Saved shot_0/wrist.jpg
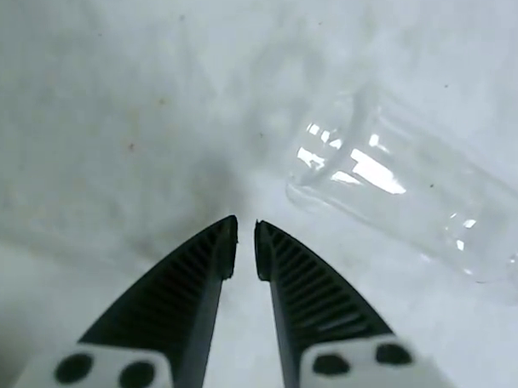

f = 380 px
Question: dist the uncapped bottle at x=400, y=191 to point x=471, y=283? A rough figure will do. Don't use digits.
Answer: Five centimetres.

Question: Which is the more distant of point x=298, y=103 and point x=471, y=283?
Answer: Point x=471, y=283.

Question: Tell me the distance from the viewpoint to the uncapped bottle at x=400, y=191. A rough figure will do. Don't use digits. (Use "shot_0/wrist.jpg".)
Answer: Fifteen centimetres.

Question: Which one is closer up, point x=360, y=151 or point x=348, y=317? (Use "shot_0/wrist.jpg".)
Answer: Point x=348, y=317.

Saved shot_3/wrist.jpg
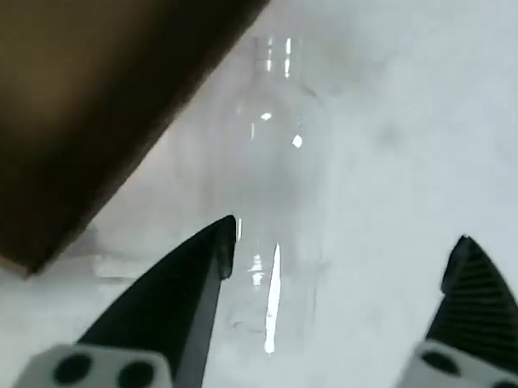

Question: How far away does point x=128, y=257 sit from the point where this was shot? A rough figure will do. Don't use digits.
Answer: Seventeen centimetres.

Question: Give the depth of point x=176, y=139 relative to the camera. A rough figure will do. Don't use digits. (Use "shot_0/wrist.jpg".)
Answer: Thirteen centimetres.

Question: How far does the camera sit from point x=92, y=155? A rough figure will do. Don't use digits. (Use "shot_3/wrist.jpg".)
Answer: Fifteen centimetres.

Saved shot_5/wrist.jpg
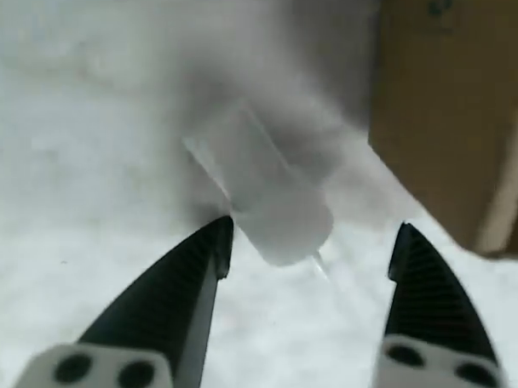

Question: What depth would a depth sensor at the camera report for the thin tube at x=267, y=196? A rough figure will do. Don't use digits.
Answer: Eleven centimetres.

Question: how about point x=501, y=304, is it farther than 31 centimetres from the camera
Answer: No.

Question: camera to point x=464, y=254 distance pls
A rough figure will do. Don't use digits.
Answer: Fourteen centimetres.

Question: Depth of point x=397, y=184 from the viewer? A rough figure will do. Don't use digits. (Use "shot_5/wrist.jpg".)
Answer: Twelve centimetres.

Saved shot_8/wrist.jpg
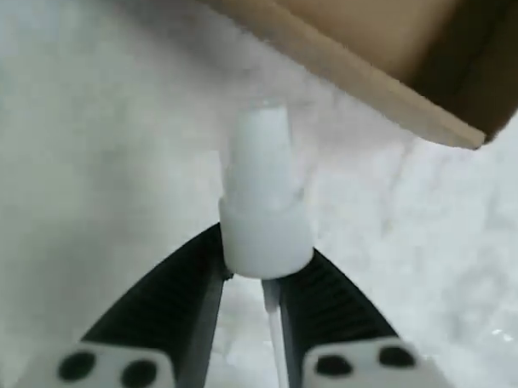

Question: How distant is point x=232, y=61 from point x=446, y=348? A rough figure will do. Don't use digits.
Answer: Eighteen centimetres.

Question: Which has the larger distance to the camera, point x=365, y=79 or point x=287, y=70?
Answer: Point x=287, y=70.

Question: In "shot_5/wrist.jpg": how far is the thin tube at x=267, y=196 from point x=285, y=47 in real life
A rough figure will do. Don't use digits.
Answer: Four centimetres.

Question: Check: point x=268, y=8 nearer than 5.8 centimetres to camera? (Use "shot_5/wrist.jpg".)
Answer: No.

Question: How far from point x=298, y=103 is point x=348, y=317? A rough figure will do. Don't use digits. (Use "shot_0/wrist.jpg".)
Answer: Seven centimetres.

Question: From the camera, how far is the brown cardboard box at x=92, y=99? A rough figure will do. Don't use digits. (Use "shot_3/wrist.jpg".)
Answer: Fifteen centimetres.

